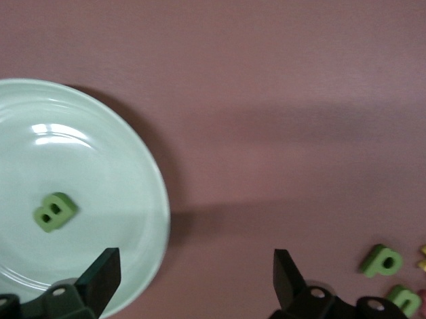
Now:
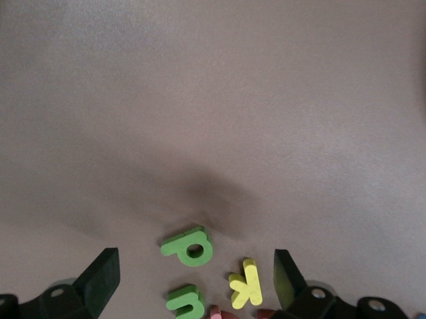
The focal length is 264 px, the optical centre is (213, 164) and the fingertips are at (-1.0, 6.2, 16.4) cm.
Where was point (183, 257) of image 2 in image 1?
[382, 270]
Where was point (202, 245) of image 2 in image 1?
[391, 256]
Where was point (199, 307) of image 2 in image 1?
[414, 297]
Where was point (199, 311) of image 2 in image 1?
[415, 300]
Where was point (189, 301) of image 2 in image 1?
[405, 297]
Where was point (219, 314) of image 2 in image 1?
out of view
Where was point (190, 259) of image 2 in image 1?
[387, 270]
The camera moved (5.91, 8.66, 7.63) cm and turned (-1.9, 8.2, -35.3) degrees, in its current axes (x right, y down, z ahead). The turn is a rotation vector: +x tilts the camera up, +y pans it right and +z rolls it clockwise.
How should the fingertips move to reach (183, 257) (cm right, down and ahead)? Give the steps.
Same point in image 1: (382, 270)
Lens distortion: small
Corrected for the turn = (382, 270) rotated by (1.9, -8.2, 35.3) degrees = (252, 316)
Parallax in x = 252 − 183 = 69 px
Pixels from centre = 252 − 213 = 39 px
Depth = (focal length × move right − pixels from centre × move ahead) / parallax = (264 × 5.91 − 39 × 7.63) / 69 = (1560.24 − 297.57) / 69 = 1262.67 / 69 = 18.3 cm
Right of the camera = (x − centre x) × depth / focal length = (183 − 213) × 18.3 / 264 = -2.1 cm
Down from the camera = (y − centre y) × depth / focal length = (257 − 164) × 18.3 / 264 = 6.4 cm
From the fingertips = (right, down, depth) − fingertips = (-2.1, 6.4, 18.3) − (-1.0, 6.2, 16.4) = (-1.1, 0.2, 1.9) cm
Between the fingers? no
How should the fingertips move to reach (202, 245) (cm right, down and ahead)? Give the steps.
Same point in image 1: (391, 256)
Lens distortion: small
Corrected for the turn = (391, 256) rotated by (1.9, -8.2, 35.3) degrees = (266, 310)
Parallax in y = 310 − 245 = 65 px
Pixels from centre = 310 − 164 = 146 px
Depth = (focal length × move down − pixels from centre × move ahead) / parallax = (264 × 8.66 − 146 × 7.63) / 65 = (2286.24 − 1113.98) / 65 = 1172.26 / 65 = 18.0 cm
Right of the camera = (x − centre x) × depth / focal length = (202 − 213) × 18.0 / 264 = -0.8 cm
Down from the camera = (y − centre y) × depth / focal length = (245 − 164) × 18.0 / 264 = 5.5 cm
From the fingertips = (right, down, depth) − fingertips = (-0.8, 5.5, 18.0) − (-1.0, 6.2, 16.4) = (0.2, -0.7, 1.6) cm
Between the fingers? no
